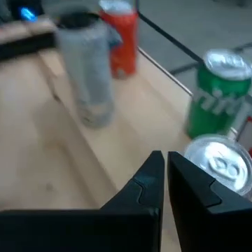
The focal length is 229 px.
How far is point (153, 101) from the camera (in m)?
0.394
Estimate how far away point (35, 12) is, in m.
1.748
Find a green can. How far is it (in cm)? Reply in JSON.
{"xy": [223, 92], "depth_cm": 25.1}
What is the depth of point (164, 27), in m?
2.467
